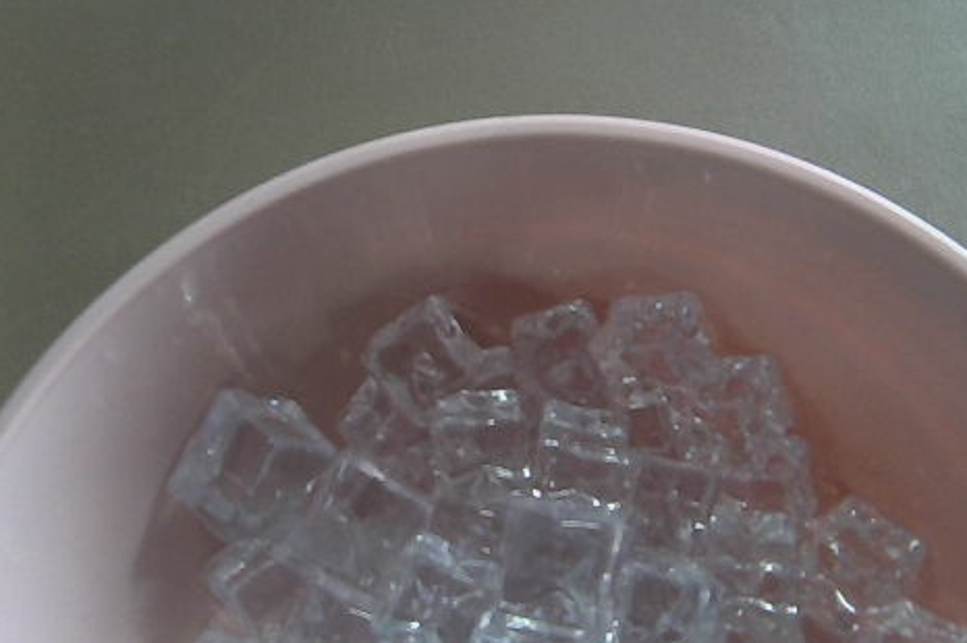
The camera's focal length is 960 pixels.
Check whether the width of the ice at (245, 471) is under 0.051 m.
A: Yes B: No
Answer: A: Yes
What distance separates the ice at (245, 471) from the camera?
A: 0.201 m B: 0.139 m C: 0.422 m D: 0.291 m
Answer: A: 0.201 m
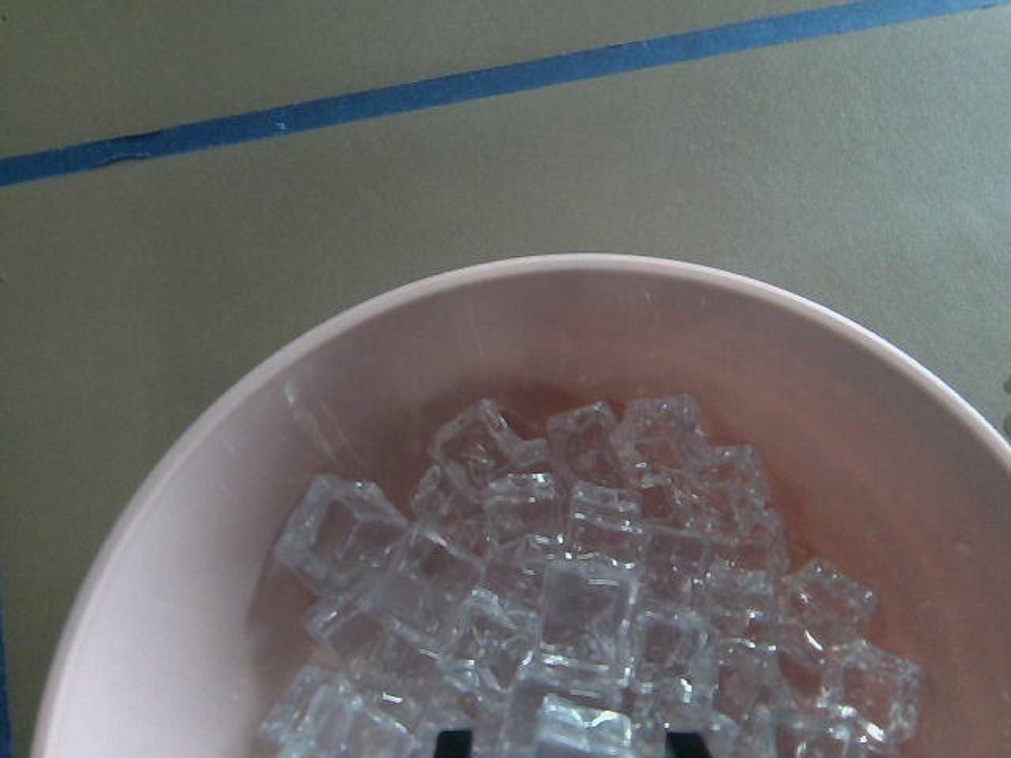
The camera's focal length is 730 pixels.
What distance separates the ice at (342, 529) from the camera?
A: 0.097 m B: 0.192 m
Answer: B: 0.192 m
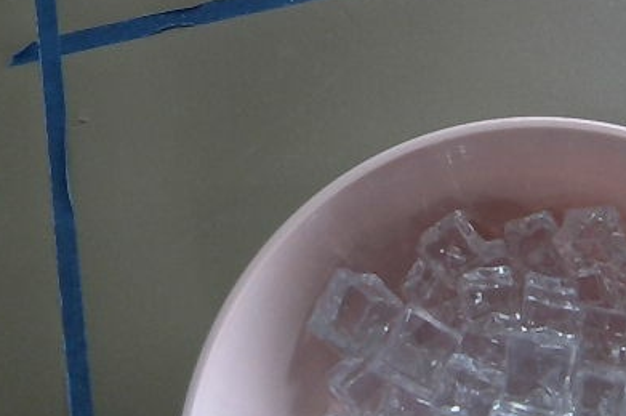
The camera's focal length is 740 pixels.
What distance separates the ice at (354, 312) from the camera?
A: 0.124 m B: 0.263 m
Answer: B: 0.263 m
